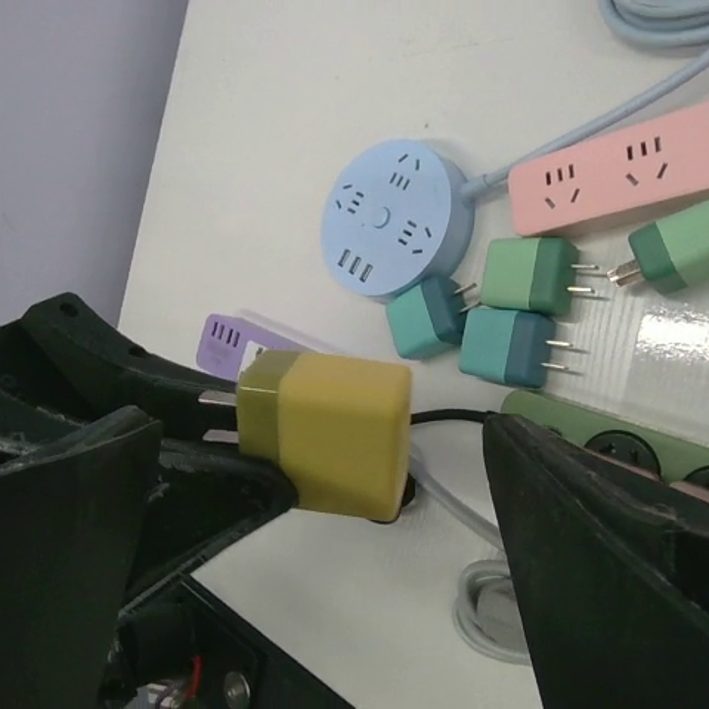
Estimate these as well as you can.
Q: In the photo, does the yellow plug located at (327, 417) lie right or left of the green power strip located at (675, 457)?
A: Left
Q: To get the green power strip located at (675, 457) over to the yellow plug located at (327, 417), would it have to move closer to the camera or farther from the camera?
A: Closer
